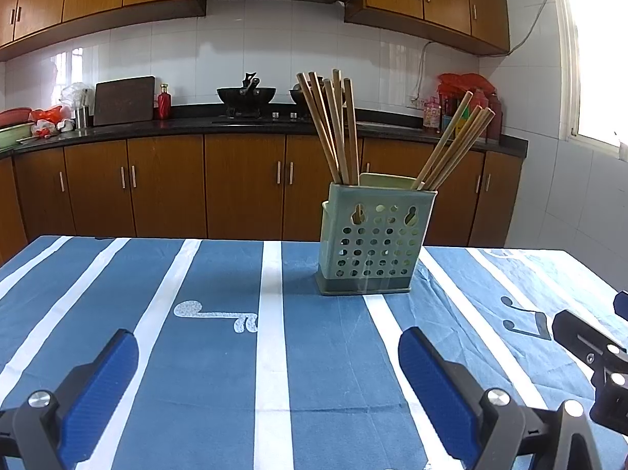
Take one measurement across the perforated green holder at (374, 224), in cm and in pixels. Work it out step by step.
True size ≈ 15.5 cm
Opposite edges: (370, 293), (381, 174)
Apparent size = √((381 − 370)² + (293 − 174)²) = 120 px
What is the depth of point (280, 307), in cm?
36.8
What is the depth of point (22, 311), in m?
0.312
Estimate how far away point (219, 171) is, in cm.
144.6
